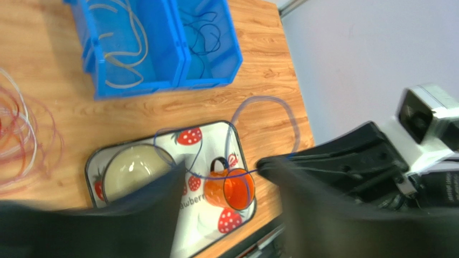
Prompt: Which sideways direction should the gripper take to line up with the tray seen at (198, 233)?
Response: left

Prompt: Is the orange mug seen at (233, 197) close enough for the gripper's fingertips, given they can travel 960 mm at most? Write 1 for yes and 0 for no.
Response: 1

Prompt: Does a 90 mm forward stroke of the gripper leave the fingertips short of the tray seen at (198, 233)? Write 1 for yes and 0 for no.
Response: 0

